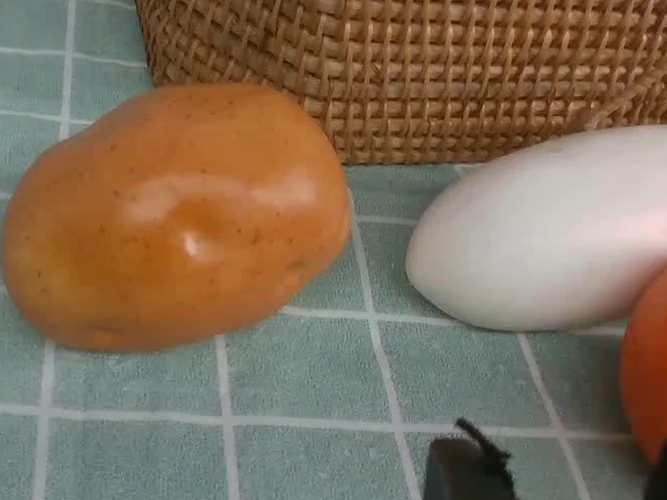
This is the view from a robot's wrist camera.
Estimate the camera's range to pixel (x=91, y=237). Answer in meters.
~0.211 meters

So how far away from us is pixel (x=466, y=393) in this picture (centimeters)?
~27.5 centimeters

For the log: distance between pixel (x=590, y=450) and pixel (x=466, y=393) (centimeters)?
~3.7 centimeters

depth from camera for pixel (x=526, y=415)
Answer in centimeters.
~27.6 centimeters

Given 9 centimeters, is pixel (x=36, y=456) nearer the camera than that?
nope

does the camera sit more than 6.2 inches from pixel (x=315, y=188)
yep

